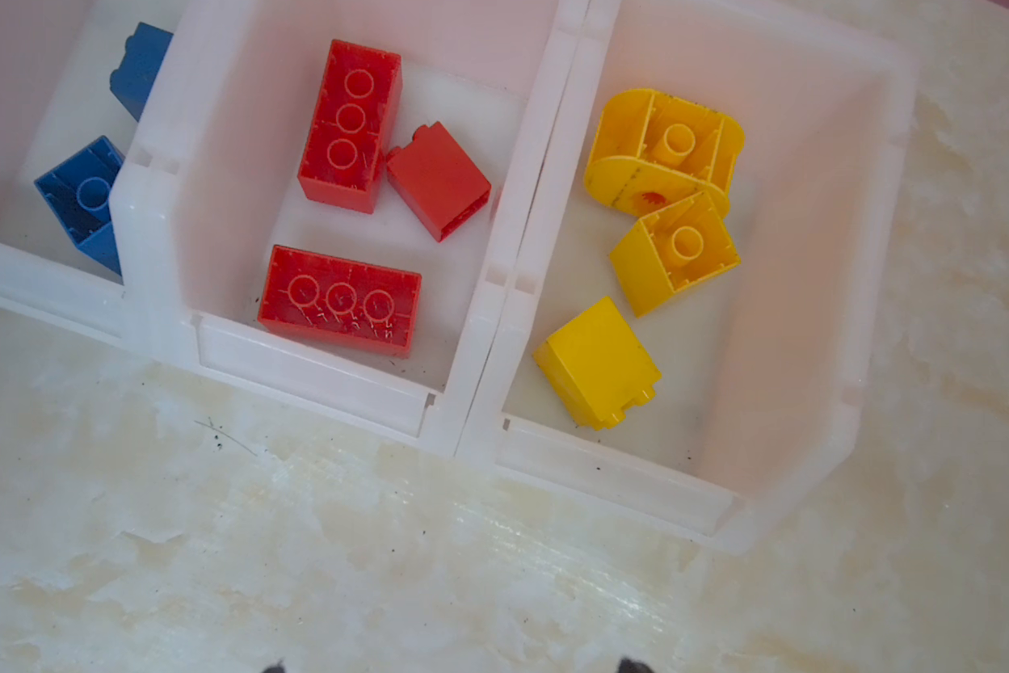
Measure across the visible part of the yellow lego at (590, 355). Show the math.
Actual size ≈ 4.0 cm
Edges: (568, 322), (626, 409)
Apparent size = √((626 - 568)² + (409 - 322)²) = 105 px
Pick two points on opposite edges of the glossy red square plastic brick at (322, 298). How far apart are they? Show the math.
Actual size ≈ 6.5 cm
Edges: (264, 287), (415, 317)
Apparent size = √((415 - 264)² + (317 - 287)²) = 154 px
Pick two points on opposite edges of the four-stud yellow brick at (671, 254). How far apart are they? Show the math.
Actual size ≈ 3.4 cm
Edges: (650, 213), (689, 287)
Apparent size = √((689 - 650)² + (287 - 213)²) = 84 px
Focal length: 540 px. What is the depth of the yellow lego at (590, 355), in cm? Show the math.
Distance from the camera = focal length × actual size / apparent size = 540 × 4.0 / 105 = 20.6 cm
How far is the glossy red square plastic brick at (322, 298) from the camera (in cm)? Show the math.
Distance from the camera = focal length × actual size / apparent size = 540 × 6.5 / 154 = 22.8 cm
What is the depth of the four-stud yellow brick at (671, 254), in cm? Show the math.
Distance from the camera = focal length × actual size / apparent size = 540 × 3.4 / 84 = 21.9 cm
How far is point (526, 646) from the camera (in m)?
0.236
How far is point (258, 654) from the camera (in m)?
0.231
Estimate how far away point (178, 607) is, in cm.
23.2
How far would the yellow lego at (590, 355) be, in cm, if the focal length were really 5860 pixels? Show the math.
Distance from the camera = focal length × actual size / apparent size = 5860 × 4.0 / 105 = 223.2 cm
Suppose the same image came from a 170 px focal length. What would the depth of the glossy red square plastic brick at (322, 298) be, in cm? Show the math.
Distance from the camera = focal length × actual size / apparent size = 170 × 6.5 / 154 = 7.2 cm
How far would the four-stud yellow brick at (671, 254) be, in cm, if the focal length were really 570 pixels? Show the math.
Distance from the camera = focal length × actual size / apparent size = 570 × 3.4 / 84 = 23.1 cm
